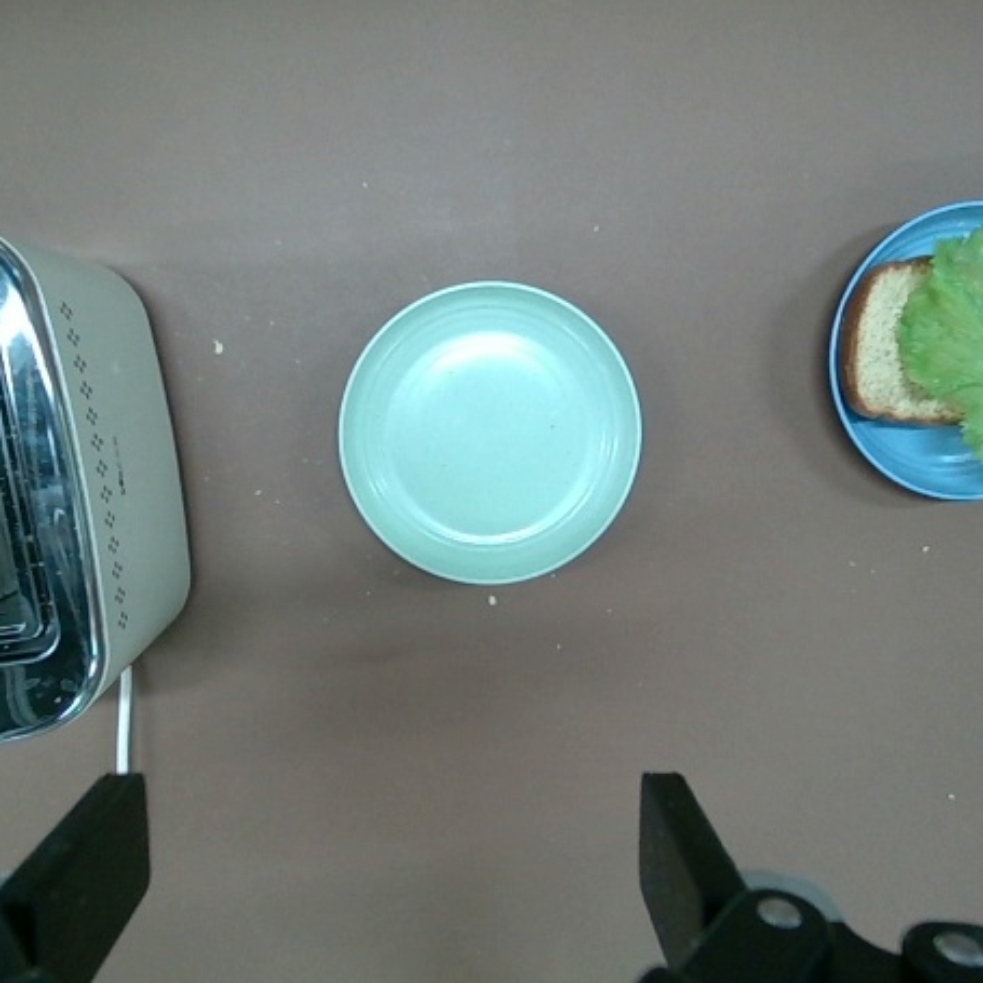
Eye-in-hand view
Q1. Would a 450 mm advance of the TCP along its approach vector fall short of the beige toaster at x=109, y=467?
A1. No

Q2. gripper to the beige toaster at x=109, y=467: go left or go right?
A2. Left, as far as I can tell.

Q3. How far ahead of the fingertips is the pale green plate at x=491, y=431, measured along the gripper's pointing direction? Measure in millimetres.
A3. I'd say 408 mm.

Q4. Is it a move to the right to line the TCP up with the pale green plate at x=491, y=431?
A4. Yes

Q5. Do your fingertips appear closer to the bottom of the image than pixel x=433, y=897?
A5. No.

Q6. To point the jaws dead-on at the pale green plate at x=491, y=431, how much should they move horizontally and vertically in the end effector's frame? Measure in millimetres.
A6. You'd move 37 mm right and 55 mm up.

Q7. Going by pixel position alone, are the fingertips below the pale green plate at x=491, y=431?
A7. Yes.

